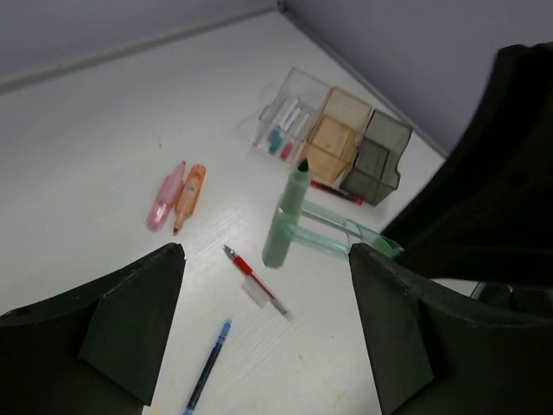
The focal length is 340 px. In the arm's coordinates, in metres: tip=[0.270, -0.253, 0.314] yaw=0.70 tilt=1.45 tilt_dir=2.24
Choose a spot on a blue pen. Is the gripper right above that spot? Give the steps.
Blue pen: pixel (212, 359)
Going straight down, the gripper lands at: (208, 357)
Error right in the picture ≈ 0.005 m
Error up in the picture ≈ -0.002 m
Picture right, in the arm's axes = (cos(yaw), sin(yaw)) = (cos(0.70), sin(0.70)) = (0.765, 0.644)
Picture up, in the arm's axes = (-sin(yaw), cos(yaw)) = (-0.644, 0.765)
Move = error right × picture right + error up × picture up = 0.005 × (0.765, 0.644) + (-0.002) × (-0.644, 0.765) = (0.005, 0.002) m
Target = tip + move = (0.270, -0.253) + (0.005, 0.002) = (0.275, -0.251) m
Length of the move = √(0.005² + 0.002²) = 0.005 m
Lined up (within 0.02 m)? 0.005 < 0.02, so yes
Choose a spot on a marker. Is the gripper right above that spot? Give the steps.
Marker: pixel (171, 188)
Going straight down, the gripper lands at: (208, 357)
Error right in the picture ≈ -0.076 m
Error up in the picture ≈ 0.218 m
Picture right, in the arm's axes = (cos(yaw), sin(yaw)) = (cos(0.70), sin(0.70)) = (0.765, 0.644)
Picture up, in the arm's axes = (-sin(yaw), cos(yaw)) = (-0.644, 0.765)
Move = error right × picture right + error up × picture up = -0.076 × (0.765, 0.644) + 0.218 × (-0.644, 0.765) = (-0.199, 0.118) m
Target = tip + move = (0.270, -0.253) + (-0.199, 0.118) = (0.071, -0.135) m
Length of the move = √((-0.199)² + 0.118²) = 0.231 m
Lined up (within 0.02 m)? 0.231 ≥ 0.02, so no
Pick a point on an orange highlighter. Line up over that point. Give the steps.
Orange highlighter: pixel (187, 202)
Going straight down, the gripper lands at: (208, 357)
Error right in the picture ≈ -0.052 m
Error up in the picture ≈ 0.198 m
Picture right, in the arm's axes = (cos(yaw), sin(yaw)) = (cos(0.70), sin(0.70)) = (0.765, 0.644)
Picture up, in the arm's axes = (-sin(yaw), cos(yaw)) = (-0.644, 0.765)
Move = error right × picture right + error up × picture up = -0.052 × (0.765, 0.644) + 0.198 × (-0.644, 0.765) = (-0.167, 0.118) m
Target = tip + move = (0.270, -0.253) + (-0.167, 0.118) = (0.103, -0.135) m
Length of the move = √((-0.167)² + 0.118²) = 0.204 m
Lined up already (within 0.02 m)? 0.204 ≥ 0.02, so no
